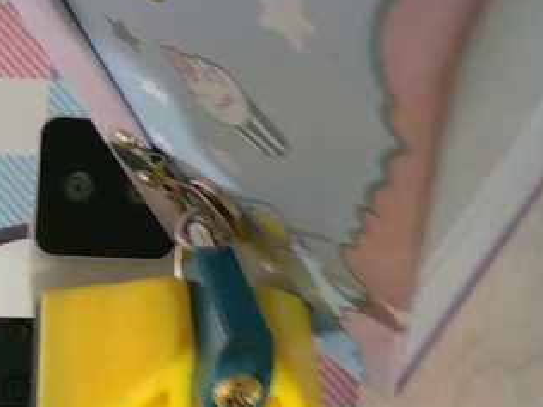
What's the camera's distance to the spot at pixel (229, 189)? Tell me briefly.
Roughly 11.7 cm from the viewpoint.
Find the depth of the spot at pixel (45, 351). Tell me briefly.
Around 12.5 cm.
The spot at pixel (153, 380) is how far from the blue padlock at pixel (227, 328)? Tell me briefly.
I'd say 2.0 cm.
